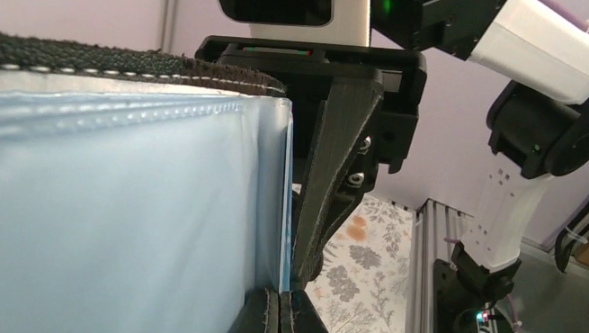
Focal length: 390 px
Q: is the spot at pixel 221,214 more distant from the lens than the spot at pixel 463,67
A: Nope.
Q: Work out how far the spot at pixel 463,67 is from the spot at pixel 140,188.
A: 0.829 metres.
Q: Could you check which is nearer to the camera, the spot at pixel 140,188 or the spot at pixel 151,44?
A: The spot at pixel 140,188.
Q: Find the distance between the spot at pixel 207,148 and the camera.
A: 0.077 metres.
Q: How far away does the spot at pixel 545,31 sit from the point where this was shot?
A: 0.296 metres.
Q: What's the camera depth reading for the spot at pixel 450,122?
A: 0.845 metres.
Q: How far off is the spot at pixel 151,44 from the spot at pixel 221,214?
A: 0.920 metres.
